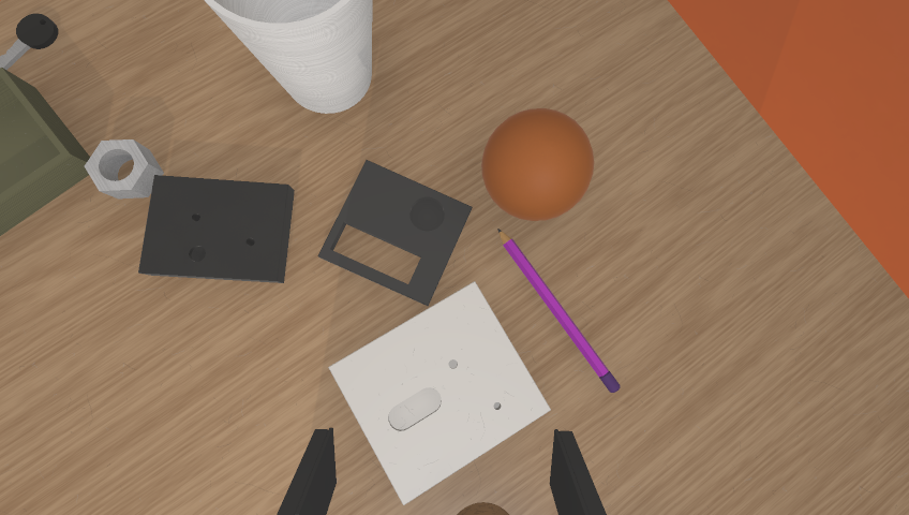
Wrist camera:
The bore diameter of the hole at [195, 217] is 0.5 cm.
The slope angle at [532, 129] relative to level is 24 degrees.
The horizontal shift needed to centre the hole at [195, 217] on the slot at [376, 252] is 11.1 cm.
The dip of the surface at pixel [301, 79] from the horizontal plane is 83 degrees.
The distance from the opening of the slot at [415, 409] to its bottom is 0.3 cm.
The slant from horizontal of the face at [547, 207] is 66 degrees.
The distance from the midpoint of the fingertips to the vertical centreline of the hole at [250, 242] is 14.7 cm.
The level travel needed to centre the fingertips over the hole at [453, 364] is 2.2 cm.
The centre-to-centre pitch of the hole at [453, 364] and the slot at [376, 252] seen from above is 8.4 cm.
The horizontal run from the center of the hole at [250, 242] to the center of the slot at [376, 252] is 7.6 cm.
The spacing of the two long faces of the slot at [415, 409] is 1.5 cm.
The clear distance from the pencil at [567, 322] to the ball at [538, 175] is 1.4 cm.
